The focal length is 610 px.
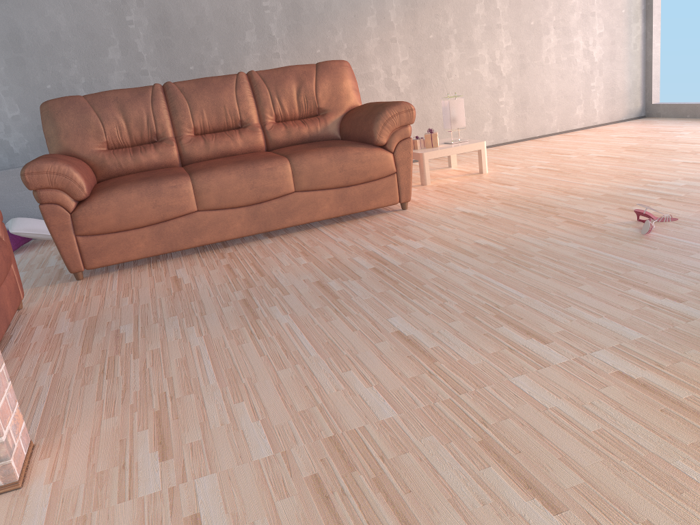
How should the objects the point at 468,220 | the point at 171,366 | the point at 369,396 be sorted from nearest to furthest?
the point at 369,396
the point at 171,366
the point at 468,220

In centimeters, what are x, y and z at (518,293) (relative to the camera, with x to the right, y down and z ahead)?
(62, 11, 223)

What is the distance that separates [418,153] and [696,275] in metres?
2.52

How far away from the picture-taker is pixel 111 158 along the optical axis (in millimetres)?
3705

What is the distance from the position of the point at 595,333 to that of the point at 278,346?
1.02 metres

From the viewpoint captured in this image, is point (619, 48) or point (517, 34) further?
point (619, 48)

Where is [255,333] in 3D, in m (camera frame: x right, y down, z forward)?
(-0.35, 0.26, 2.21)

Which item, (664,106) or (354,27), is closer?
(354,27)

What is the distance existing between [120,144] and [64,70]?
46.8 inches

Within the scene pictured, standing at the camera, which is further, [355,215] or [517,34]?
[517,34]

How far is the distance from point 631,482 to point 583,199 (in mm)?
2473

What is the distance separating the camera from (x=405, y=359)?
6.08 feet

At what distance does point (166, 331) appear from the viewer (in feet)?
7.71

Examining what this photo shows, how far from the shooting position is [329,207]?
3590mm

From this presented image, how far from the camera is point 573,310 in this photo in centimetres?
202

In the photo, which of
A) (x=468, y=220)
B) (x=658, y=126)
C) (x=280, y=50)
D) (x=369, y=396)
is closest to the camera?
(x=369, y=396)

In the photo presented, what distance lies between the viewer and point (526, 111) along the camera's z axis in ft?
19.2

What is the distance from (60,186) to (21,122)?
1.82 metres

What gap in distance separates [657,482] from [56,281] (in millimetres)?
3068

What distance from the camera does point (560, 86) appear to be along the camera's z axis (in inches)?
233

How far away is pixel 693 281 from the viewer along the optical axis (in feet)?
6.93

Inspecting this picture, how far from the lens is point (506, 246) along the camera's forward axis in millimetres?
2786

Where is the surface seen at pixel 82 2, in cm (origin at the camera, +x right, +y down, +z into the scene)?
(-196, -190, 443)
